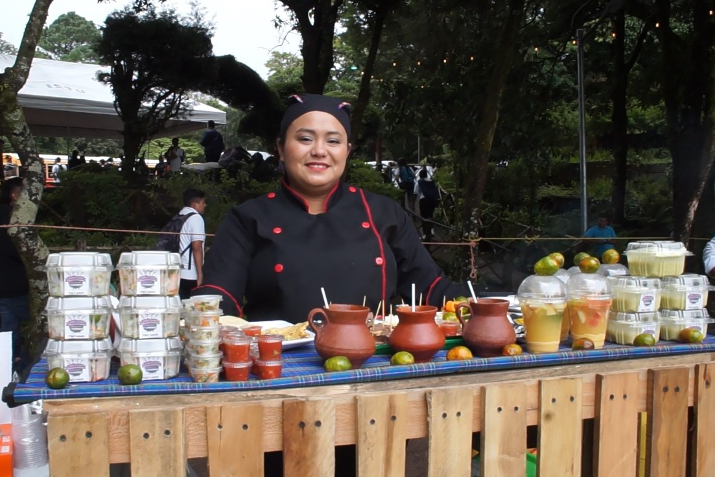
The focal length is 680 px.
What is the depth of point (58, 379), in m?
1.631
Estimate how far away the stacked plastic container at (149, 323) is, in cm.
174.7
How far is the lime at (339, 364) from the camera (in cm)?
183.4
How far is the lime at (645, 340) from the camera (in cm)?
214.1
